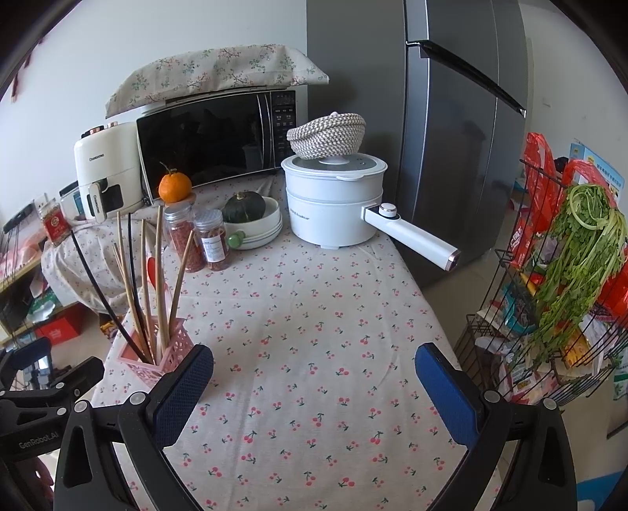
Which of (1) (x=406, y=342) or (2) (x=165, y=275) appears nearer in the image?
(1) (x=406, y=342)

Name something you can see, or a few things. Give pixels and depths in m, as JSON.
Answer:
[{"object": "basket", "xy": [156, 353], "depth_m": 0.251}, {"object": "fridge", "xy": [451, 137], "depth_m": 0.489}]

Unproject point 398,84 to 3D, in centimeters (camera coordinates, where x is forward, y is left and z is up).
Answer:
(43.5, -20.7, 47.8)

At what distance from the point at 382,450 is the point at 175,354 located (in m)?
0.264

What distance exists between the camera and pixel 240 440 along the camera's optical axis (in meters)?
0.233

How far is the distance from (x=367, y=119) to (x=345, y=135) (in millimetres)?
254

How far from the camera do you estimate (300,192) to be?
471 mm

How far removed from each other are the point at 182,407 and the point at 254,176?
0.732m

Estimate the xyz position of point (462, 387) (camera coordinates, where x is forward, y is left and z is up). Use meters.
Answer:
(0.069, -0.053, -0.040)

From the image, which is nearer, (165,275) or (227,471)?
(227,471)

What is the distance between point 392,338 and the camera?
13.95 inches

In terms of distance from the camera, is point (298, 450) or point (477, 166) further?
point (477, 166)

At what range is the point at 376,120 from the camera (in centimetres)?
55.9

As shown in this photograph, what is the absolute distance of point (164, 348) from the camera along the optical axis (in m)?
0.225

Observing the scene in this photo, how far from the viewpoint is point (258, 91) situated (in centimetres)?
49.8

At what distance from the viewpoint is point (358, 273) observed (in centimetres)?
47.7

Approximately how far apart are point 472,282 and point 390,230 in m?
0.726

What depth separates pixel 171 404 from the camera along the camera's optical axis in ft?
0.223
